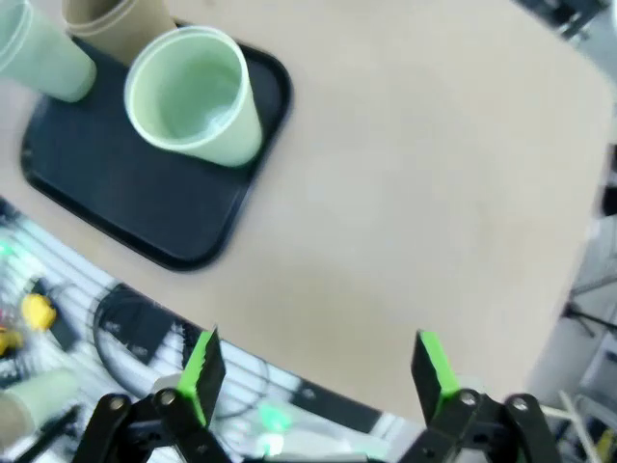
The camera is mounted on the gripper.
How far is the surface at (x=557, y=76) from me, looking through this camera, in inches?
14.6
Say the depth of the surface at (x=264, y=422). Answer in inches.
21.1
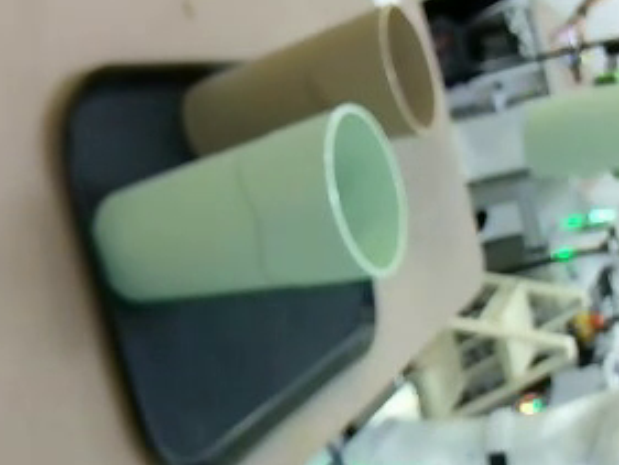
How far is the surface at (x=49, y=148) from me, looking through this camera, in inches?
17.0
Say the depth of the surface at (x=399, y=441). Answer in inches.
39.5
